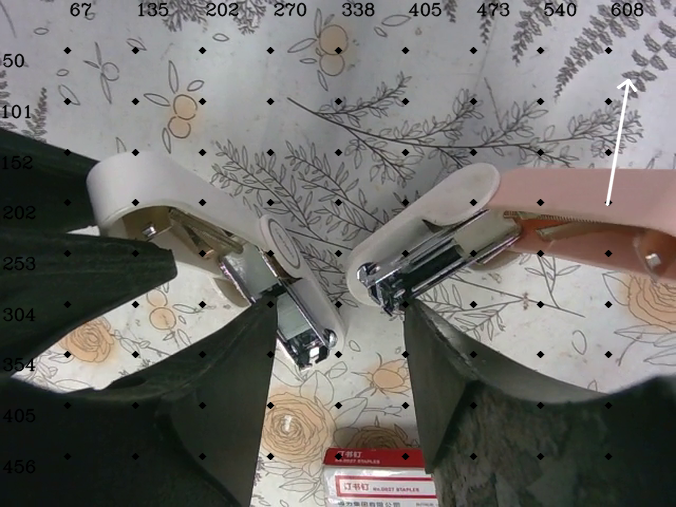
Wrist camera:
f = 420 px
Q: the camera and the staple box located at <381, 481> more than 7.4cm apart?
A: yep
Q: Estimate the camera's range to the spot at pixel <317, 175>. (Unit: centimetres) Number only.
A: 15.7
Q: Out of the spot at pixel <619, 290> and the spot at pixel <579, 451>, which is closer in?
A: spot at pixel <579, 451>
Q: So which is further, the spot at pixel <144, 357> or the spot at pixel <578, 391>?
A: spot at pixel <144, 357>
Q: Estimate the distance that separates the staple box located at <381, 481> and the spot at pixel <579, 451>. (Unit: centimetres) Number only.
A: 14.3
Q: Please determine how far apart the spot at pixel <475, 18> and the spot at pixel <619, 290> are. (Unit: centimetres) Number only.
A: 11.2
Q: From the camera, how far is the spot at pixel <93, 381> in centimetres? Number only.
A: 20.1
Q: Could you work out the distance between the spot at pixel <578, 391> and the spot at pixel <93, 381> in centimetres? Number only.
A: 21.2
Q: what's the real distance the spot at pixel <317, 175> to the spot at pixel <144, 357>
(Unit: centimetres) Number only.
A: 11.9
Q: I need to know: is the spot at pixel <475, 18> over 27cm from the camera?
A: nope
